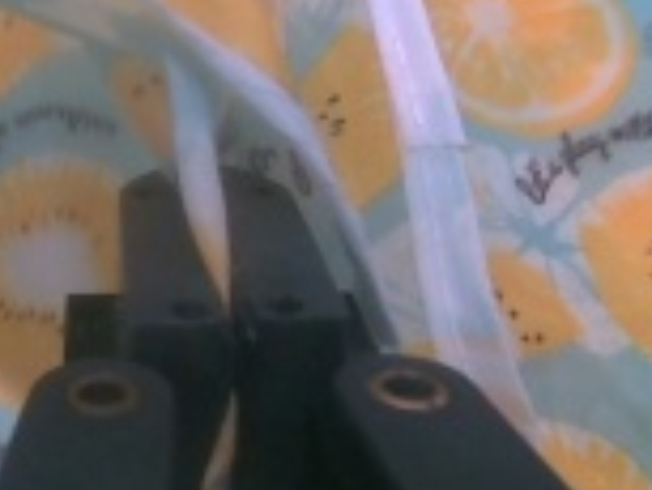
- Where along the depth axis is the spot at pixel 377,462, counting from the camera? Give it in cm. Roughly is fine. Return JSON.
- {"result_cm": 7}
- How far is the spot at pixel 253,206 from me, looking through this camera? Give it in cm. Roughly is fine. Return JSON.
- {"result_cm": 10}
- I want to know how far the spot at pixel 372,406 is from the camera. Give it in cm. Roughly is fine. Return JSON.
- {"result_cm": 7}
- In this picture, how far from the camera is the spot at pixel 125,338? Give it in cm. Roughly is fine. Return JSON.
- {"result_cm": 8}
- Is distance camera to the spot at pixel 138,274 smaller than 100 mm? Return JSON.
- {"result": true}
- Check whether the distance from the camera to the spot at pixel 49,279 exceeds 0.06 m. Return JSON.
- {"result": true}
